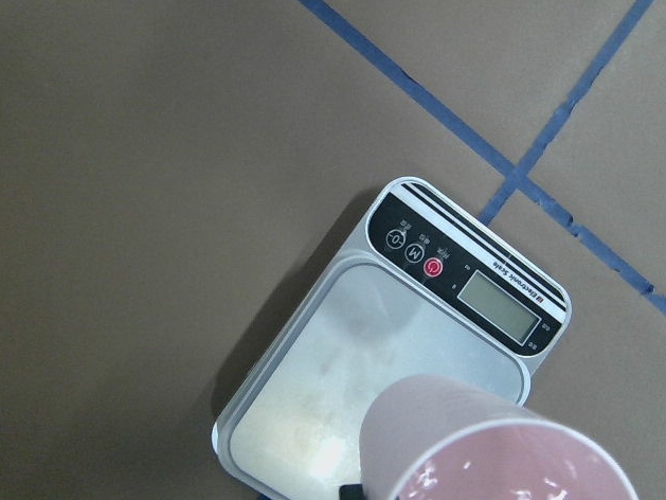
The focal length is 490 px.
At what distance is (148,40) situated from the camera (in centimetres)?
28.8

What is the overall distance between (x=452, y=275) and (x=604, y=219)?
11.5 centimetres

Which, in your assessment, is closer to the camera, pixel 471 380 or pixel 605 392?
pixel 471 380

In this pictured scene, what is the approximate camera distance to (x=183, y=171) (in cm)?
29.6

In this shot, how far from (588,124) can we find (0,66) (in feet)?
1.18

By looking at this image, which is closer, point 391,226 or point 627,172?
point 391,226

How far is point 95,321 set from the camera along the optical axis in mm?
297

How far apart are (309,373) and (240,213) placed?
0.10 meters

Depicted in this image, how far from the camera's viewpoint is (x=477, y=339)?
0.966ft

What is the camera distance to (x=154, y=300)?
30.0cm

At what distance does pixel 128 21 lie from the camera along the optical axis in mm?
286

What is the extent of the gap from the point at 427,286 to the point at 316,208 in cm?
8.4

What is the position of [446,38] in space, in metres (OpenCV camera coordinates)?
(0.070, -0.131, 0.306)

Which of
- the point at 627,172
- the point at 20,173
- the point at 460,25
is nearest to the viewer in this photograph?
the point at 20,173

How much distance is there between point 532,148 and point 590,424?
0.19 metres

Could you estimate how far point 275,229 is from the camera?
0.999ft

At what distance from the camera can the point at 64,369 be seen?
0.30m

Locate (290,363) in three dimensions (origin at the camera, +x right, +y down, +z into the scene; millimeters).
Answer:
(-25, 66, 286)

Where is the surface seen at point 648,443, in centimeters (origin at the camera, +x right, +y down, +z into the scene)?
(22.4, 13.7, 34.7)

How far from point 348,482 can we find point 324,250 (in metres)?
0.14

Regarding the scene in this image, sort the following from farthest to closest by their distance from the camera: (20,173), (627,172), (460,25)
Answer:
(627,172) > (460,25) > (20,173)

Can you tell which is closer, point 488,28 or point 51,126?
point 51,126

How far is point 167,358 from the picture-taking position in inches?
11.95
